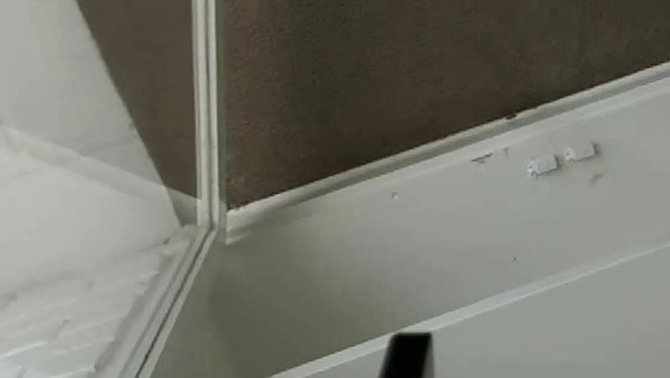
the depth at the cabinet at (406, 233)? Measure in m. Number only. 1.27
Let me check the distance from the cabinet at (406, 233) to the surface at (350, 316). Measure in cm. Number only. 15
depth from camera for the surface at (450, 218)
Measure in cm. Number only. 126
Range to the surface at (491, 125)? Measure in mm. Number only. 1306
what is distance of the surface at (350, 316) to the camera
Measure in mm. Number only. 1295
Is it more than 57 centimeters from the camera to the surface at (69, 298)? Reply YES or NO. YES
